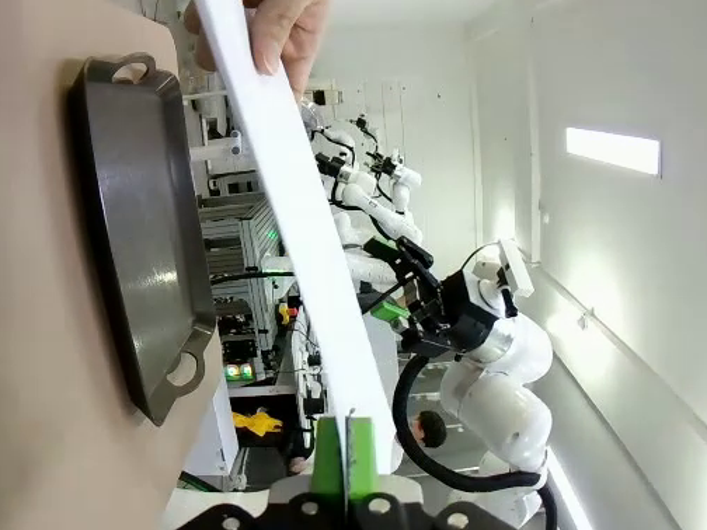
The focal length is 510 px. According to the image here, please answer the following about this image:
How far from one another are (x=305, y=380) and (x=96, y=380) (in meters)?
2.058

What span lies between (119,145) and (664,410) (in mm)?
2726

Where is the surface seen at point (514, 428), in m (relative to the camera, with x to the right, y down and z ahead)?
(0.205, 0.204, 0.596)

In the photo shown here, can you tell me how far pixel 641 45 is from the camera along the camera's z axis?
2142 millimetres

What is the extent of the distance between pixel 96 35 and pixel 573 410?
3.660m

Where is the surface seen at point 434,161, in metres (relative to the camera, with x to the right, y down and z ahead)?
(0.799, -1.021, 4.908)

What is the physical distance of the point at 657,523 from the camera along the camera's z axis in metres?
2.230

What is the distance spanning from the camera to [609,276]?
2814 mm

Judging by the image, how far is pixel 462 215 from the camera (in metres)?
5.029

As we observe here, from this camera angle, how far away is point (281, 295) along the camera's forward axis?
2.269 metres

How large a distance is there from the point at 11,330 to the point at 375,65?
15.784 feet

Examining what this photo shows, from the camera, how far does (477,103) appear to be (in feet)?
15.618

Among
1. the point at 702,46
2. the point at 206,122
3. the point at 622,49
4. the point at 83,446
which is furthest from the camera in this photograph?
the point at 206,122

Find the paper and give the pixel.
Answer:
[291,188]

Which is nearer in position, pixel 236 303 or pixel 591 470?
pixel 236 303

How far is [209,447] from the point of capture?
2.007 meters

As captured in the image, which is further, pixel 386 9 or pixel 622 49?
pixel 386 9

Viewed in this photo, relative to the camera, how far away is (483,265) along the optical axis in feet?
1.988
